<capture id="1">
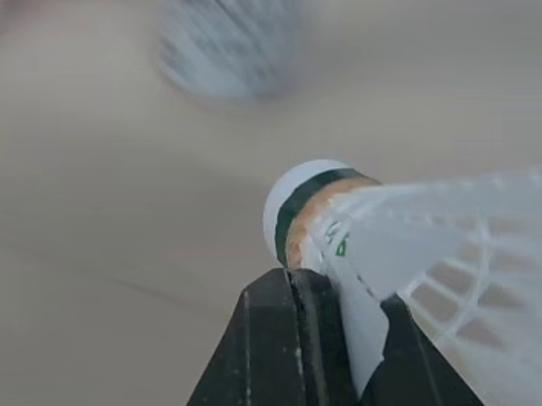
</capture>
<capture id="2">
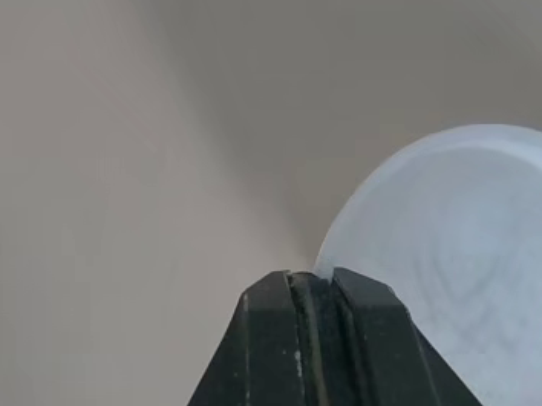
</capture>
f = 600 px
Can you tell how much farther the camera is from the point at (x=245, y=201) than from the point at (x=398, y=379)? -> ~2.2 in
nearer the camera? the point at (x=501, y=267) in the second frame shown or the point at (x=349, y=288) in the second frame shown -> the point at (x=349, y=288) in the second frame shown
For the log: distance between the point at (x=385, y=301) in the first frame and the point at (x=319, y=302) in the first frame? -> ~0.3 in
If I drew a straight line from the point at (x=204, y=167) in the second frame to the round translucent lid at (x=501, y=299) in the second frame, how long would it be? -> ~2.5 in
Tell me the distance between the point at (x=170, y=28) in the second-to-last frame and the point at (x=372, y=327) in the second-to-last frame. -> ~7.1 in
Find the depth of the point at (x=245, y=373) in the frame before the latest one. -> ~2.5 in
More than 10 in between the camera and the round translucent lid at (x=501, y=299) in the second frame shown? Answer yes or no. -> no
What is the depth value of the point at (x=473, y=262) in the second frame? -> ~4.6 in
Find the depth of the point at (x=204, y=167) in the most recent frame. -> ~4.7 in
